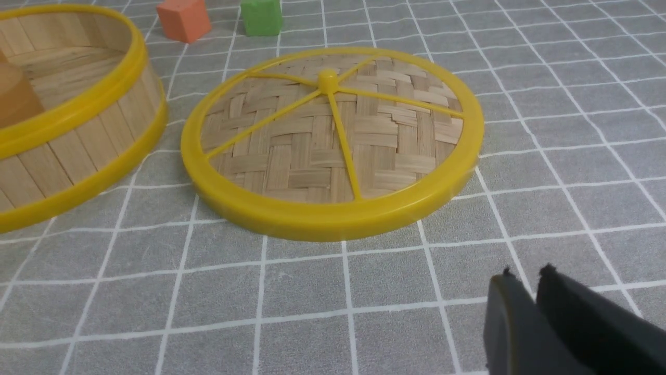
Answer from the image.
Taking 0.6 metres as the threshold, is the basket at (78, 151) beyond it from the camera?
nope
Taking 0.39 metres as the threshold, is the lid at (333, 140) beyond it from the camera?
nope
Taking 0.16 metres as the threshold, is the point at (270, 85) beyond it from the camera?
yep
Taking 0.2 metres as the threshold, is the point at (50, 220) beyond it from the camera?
yep
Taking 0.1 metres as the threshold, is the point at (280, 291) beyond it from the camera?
yep
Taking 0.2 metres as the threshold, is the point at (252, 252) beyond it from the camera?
yep
